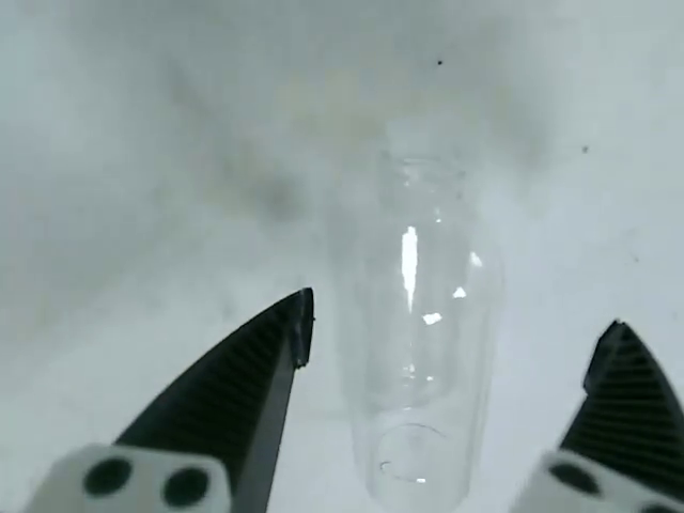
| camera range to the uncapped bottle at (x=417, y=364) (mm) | 178 |
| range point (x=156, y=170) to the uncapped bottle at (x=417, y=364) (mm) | 110 |
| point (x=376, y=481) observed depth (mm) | 206 |
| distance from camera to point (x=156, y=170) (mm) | 137 |
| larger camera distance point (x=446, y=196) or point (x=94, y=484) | point (x=446, y=196) |
